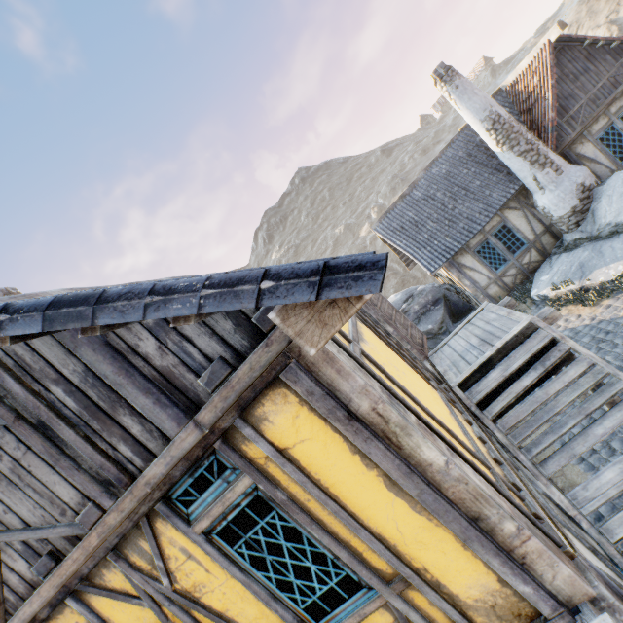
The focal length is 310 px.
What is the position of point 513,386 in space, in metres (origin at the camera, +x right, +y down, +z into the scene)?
(3.21, 1.20, 4.96)

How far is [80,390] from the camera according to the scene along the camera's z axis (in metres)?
2.17

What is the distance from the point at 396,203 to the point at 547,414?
1175 centimetres

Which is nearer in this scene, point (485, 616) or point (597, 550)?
point (485, 616)

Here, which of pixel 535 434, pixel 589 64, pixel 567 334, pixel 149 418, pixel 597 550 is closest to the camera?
pixel 149 418

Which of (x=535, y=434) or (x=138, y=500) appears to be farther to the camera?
(x=535, y=434)

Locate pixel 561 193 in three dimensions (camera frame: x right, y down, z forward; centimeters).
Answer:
(843, -399, 1052)

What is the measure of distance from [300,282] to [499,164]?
47.3ft

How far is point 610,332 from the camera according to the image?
25.1 feet

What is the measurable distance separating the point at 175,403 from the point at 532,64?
617 inches

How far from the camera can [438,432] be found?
8.25 ft

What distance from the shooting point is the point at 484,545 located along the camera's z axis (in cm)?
226

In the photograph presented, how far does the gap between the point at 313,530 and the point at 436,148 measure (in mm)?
75181

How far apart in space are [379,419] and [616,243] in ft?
37.1

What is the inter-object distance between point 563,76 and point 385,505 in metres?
14.6

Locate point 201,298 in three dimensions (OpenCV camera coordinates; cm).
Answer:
(-44, -5, 124)

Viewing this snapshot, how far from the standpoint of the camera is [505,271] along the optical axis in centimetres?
1241

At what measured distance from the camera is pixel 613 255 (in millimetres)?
9008

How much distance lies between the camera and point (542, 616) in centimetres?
234

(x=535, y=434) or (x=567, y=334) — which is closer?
(x=535, y=434)

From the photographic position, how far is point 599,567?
117 inches

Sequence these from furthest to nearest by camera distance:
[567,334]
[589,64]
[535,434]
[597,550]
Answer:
[589,64]
[567,334]
[535,434]
[597,550]

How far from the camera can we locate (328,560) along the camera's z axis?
2.48 meters
